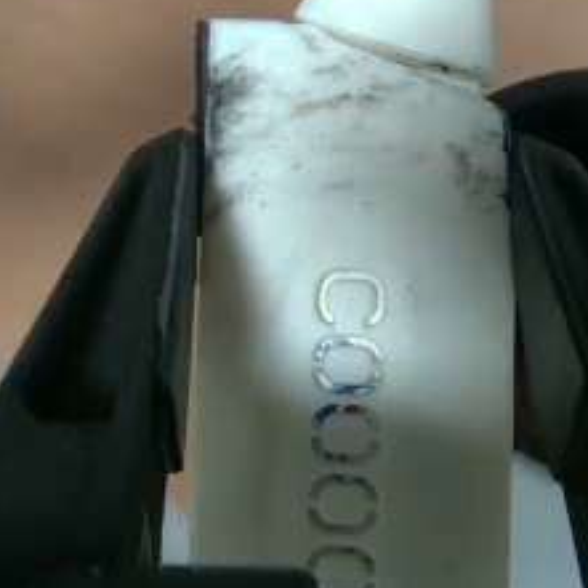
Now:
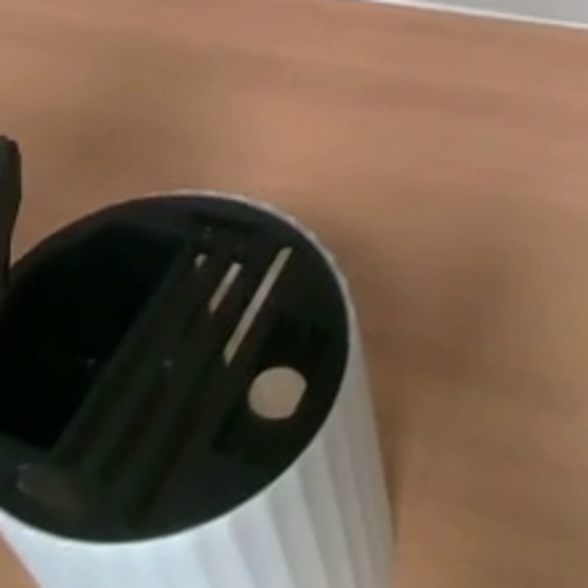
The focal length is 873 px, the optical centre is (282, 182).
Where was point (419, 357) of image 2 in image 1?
out of view
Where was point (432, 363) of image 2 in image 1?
out of view
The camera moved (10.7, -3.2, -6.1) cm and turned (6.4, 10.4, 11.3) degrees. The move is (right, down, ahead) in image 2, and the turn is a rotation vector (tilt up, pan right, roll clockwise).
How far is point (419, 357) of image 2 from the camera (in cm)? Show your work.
Same point in image 1: out of view, so can't triangulate
Estimated depth: about 52.1 cm
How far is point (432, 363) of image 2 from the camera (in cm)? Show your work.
Same point in image 1: out of view, so can't triangulate
Estimated depth: about 51.8 cm
